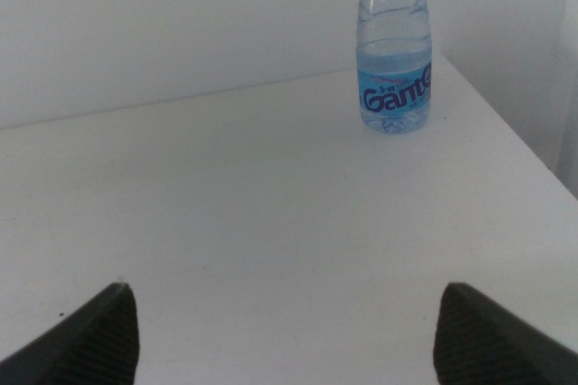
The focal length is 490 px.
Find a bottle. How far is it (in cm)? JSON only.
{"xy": [395, 45], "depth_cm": 42.0}
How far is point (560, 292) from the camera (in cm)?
28.6
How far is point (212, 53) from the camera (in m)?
0.606
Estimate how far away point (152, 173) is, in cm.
47.9
